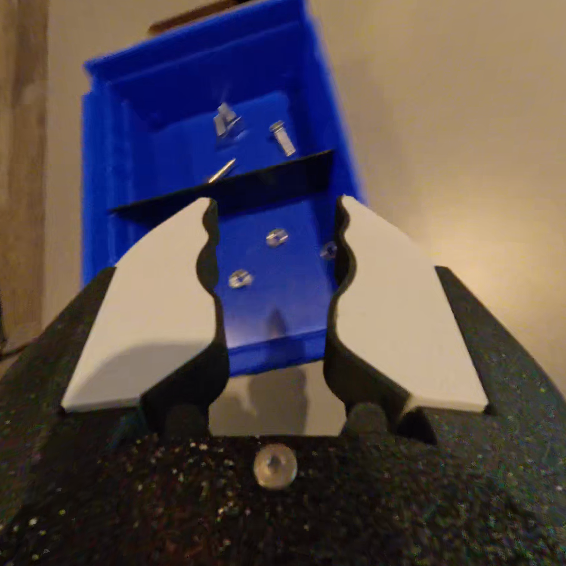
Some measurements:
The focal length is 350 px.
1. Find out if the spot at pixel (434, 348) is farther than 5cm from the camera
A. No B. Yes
B
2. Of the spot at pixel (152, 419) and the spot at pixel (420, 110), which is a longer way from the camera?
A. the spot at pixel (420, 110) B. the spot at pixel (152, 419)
A
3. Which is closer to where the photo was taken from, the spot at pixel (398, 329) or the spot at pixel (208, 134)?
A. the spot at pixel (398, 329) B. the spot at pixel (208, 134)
A
